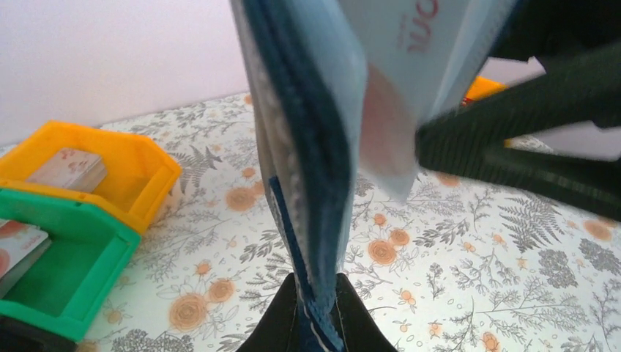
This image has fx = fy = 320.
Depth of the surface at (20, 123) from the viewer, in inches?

19in

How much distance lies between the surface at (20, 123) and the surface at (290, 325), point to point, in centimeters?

63cm

